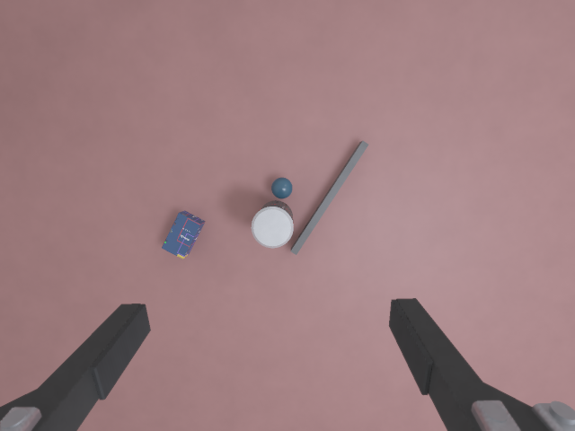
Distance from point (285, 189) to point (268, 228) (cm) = 10
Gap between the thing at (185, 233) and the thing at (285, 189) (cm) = 14
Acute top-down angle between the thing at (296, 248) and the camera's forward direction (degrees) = 28
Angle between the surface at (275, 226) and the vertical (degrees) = 90
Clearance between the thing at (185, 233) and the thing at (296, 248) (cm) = 18
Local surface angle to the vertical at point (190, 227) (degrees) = 90
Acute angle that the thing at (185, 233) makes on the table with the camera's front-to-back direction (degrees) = 24
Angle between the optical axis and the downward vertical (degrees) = 8
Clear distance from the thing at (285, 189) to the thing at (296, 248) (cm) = 6
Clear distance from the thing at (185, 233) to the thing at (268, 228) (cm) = 11
